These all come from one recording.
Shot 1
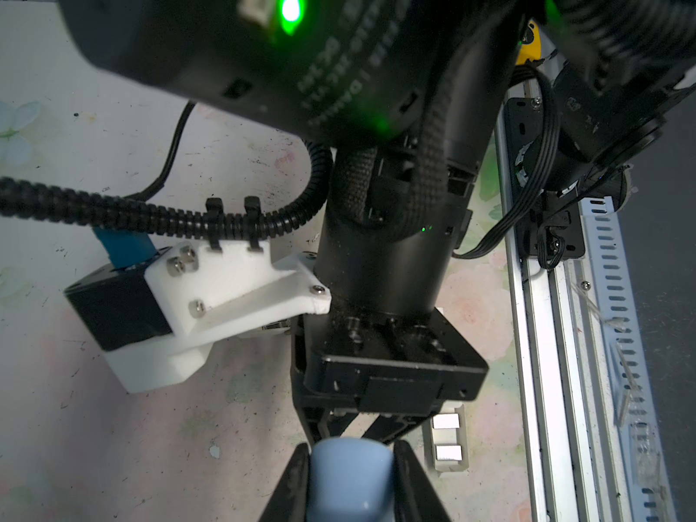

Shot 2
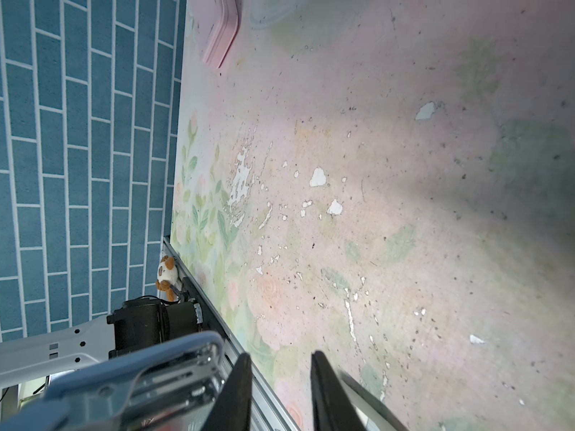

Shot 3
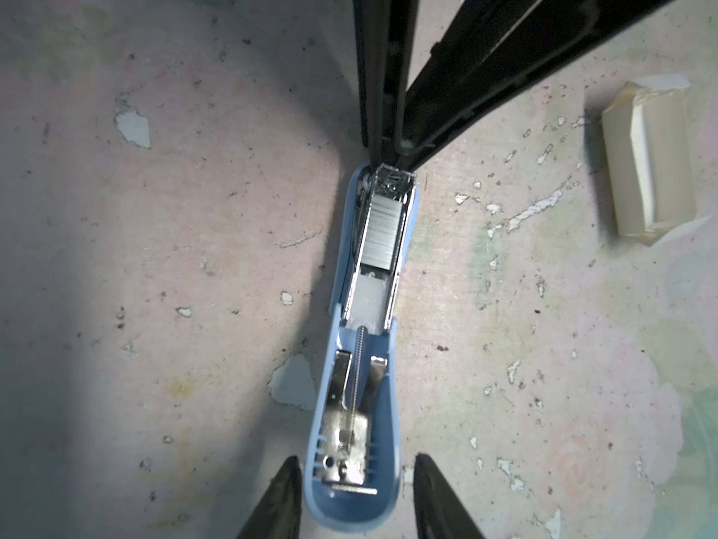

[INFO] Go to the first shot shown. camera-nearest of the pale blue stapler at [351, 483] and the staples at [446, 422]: The pale blue stapler.
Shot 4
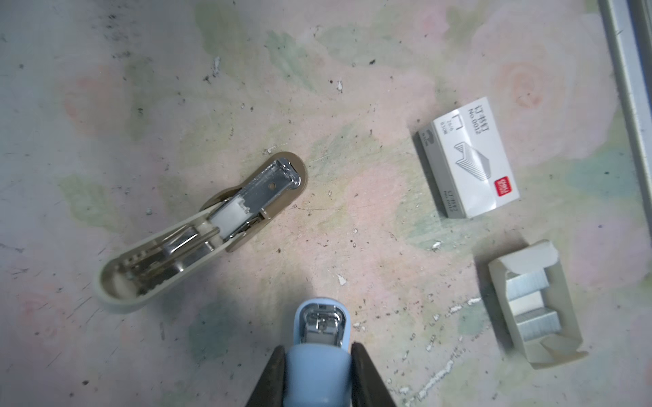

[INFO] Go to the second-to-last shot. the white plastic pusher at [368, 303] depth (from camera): 4 in.
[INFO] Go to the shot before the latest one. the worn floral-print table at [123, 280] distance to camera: 4 in.
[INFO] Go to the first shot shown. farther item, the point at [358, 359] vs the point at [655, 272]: The point at [655, 272].
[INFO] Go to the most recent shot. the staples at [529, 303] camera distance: 5 in.
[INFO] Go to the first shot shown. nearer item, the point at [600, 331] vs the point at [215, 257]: The point at [215, 257].
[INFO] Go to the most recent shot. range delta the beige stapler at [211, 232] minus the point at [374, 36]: -1 in.
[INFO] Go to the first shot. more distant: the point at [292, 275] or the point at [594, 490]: The point at [594, 490].
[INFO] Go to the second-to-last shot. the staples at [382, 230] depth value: 4 in.
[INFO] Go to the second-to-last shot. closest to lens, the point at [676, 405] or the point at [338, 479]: The point at [338, 479].
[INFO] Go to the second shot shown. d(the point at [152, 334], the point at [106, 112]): 19 in.
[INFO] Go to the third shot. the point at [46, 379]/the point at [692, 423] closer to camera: The point at [46, 379].
